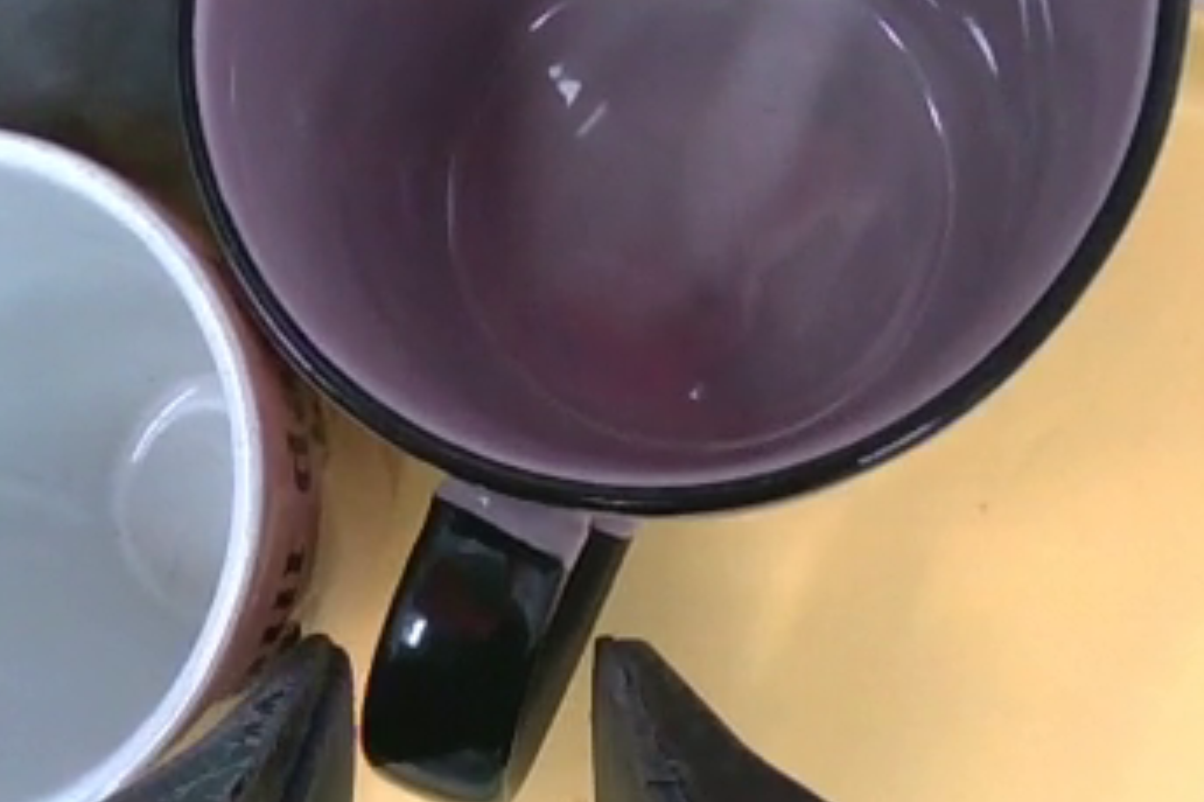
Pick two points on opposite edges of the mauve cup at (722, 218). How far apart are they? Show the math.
Actual size ≈ 7.9 cm
Edge pixels: (215, 218), (1125, 218)
Size in pixels = 1125 − 215 = 910 px
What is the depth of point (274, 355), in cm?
13.0
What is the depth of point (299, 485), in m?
0.131
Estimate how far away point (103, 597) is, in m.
0.188
